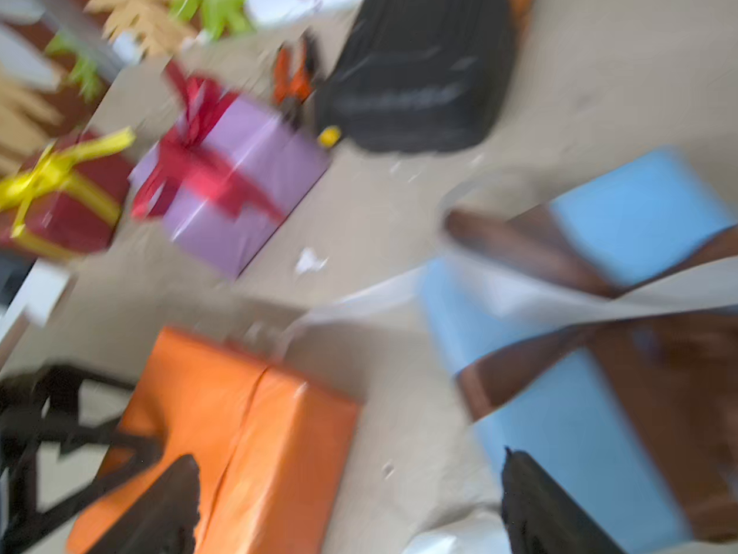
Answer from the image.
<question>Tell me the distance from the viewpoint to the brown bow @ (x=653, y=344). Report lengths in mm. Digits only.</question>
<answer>158</answer>
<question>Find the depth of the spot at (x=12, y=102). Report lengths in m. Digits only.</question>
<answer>0.614</answer>
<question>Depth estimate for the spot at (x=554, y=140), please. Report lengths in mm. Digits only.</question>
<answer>302</answer>
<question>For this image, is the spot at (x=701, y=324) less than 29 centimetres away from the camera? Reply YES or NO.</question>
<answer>YES</answer>
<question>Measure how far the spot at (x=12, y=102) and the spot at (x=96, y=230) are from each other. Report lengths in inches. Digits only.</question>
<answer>14.5</answer>
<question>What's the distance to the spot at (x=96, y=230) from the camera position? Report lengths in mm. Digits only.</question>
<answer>468</answer>
